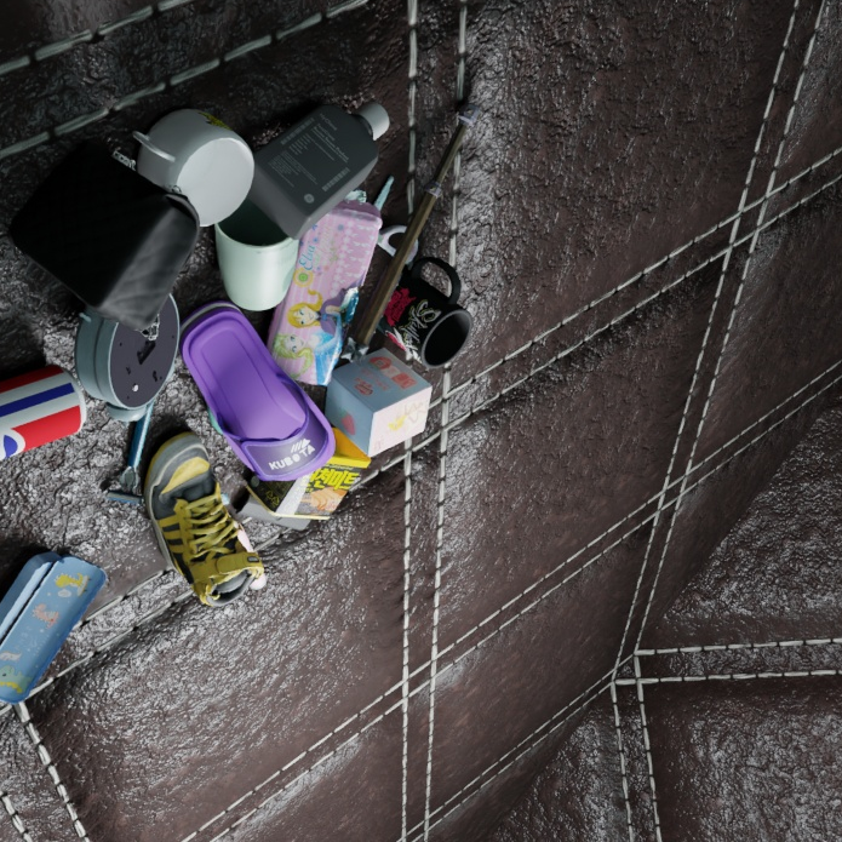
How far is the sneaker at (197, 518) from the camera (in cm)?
130.5
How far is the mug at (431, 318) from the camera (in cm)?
133.5
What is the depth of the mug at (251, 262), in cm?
113.2
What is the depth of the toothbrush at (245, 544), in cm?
144.3
